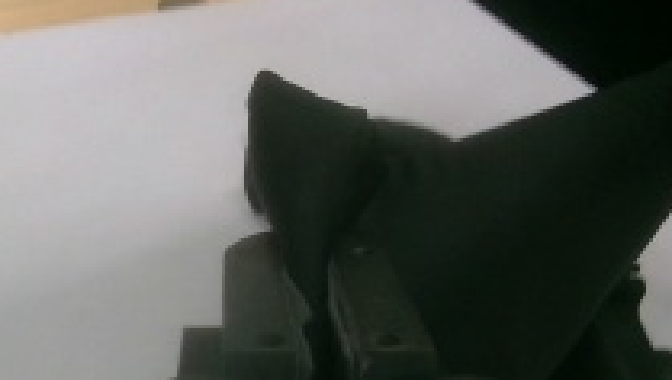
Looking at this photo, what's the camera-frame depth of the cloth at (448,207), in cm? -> 19.4 centimeters
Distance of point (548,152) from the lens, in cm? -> 22.4 centimeters
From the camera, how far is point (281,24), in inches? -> 19.1 inches
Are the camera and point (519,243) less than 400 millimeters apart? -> Yes
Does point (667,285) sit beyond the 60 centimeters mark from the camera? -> No
